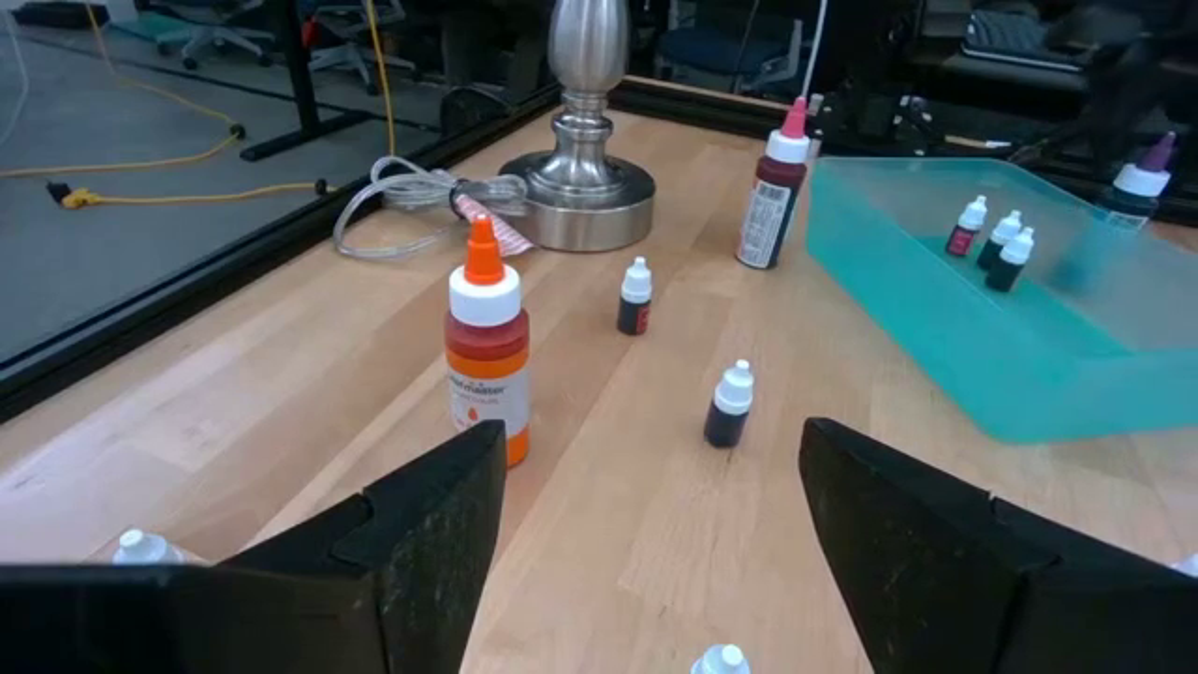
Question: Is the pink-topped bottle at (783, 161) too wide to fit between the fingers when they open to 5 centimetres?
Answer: no

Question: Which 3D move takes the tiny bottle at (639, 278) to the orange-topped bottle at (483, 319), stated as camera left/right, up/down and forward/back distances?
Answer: left 6.7 centimetres / down 2.9 centimetres / back 12.5 centimetres

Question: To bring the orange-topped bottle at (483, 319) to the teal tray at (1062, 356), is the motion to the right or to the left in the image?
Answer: right

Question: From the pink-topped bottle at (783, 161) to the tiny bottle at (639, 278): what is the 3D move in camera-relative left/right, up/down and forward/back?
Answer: left 10.0 centimetres / down 8.3 centimetres / back 4.8 centimetres

